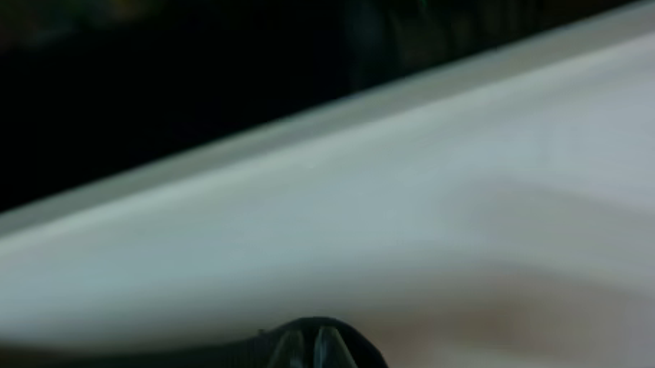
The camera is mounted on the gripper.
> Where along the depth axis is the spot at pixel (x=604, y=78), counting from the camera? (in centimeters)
about 33 centimetres
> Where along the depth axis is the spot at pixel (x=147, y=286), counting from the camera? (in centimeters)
about 43 centimetres
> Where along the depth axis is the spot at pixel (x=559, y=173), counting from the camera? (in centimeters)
about 37 centimetres
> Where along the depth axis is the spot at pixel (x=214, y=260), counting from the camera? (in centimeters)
about 41 centimetres
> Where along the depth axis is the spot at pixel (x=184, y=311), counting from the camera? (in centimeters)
about 45 centimetres
